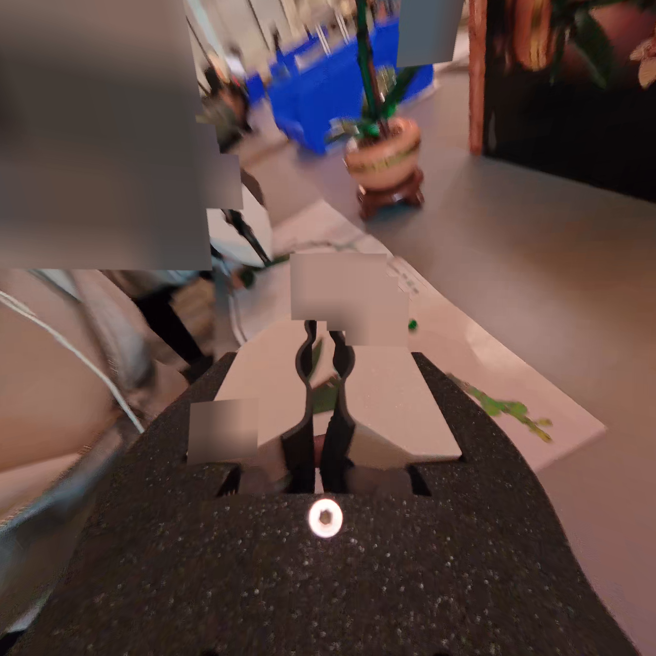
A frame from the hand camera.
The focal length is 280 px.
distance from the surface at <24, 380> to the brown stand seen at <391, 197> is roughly 36.3 centimetres
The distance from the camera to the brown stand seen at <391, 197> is 30.1 centimetres.
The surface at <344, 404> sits 7.5 centimetres from the camera.
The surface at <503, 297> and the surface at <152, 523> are 22.6 centimetres apart.
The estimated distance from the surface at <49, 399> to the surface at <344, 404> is 26.7 centimetres.
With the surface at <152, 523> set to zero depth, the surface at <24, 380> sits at 15.7 centimetres.
